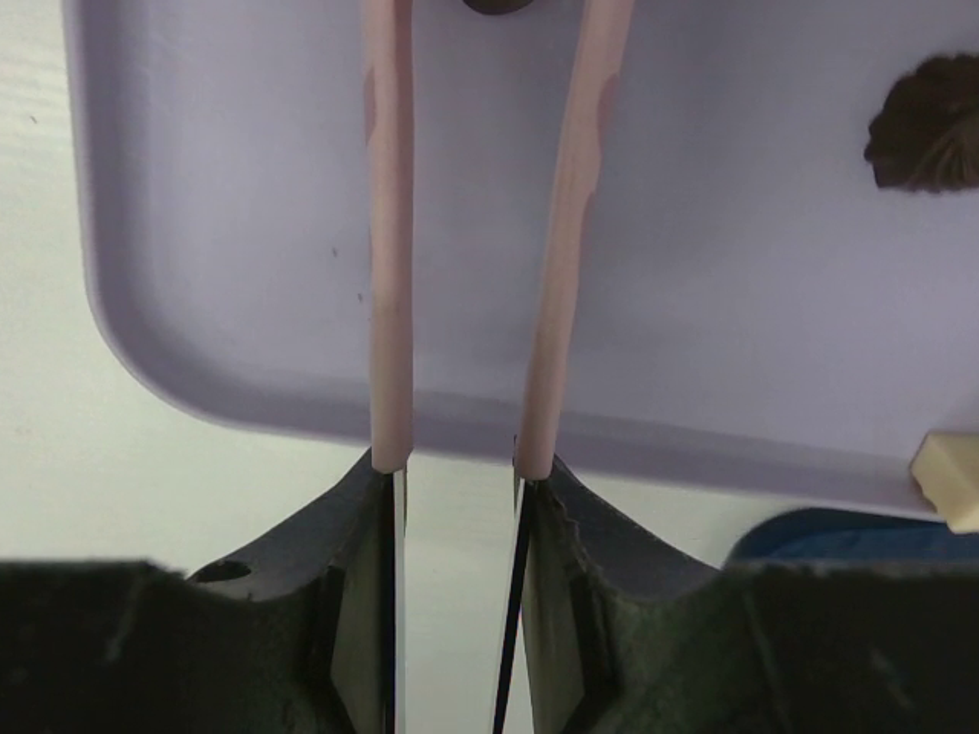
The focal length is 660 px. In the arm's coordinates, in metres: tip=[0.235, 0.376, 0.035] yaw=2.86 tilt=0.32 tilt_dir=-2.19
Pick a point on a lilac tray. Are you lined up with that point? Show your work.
Lilac tray: at (823, 314)
Spot straight below the gripper: (449, 381)
Gap right in the image ≈ 0.095 m
Gap up in the image ≈ 0.016 m
Image right, in the arm's axes = (cos(yaw), sin(yaw)) = (cos(2.86), sin(2.86)) = (-0.961, 0.278)
Image up, in the arm's axes = (-sin(yaw), cos(yaw)) = (-0.278, -0.961)
Move = gap right × image right + gap up × image up = 0.095 × (-0.961, 0.278) + 0.016 × (-0.278, -0.961) = (-0.096, 0.011) m
New position = tip + move = (0.235, 0.376) + (-0.096, 0.011) = (0.139, 0.387) m
Length of the move = √((-0.096)² + 0.011²) = 0.097 m
Lined up (within 0.02 m)? 0.097 ≥ 0.02, so no
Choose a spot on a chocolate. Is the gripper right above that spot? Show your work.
Chocolate: at (958, 129)
Spot straight below the gripper: (449, 381)
Gap right in the image ≈ 0.098 m
Gap up in the image ≈ 0.066 m
Image right, in the arm's axes = (cos(yaw), sin(yaw)) = (cos(2.86), sin(2.86)) = (-0.961, 0.278)
Image up, in the arm's axes = (-sin(yaw), cos(yaw)) = (-0.278, -0.961)
Move = gap right × image right + gap up × image up = 0.098 × (-0.961, 0.278) + 0.066 × (-0.278, -0.961) = (-0.113, -0.036) m
New position = tip + move = (0.235, 0.376) + (-0.113, -0.036) = (0.122, 0.340) m
Length of the move = √((-0.113)² + (-0.036)²) = 0.119 m
Lined up (within 0.02 m)? 0.119 ≥ 0.02, so no
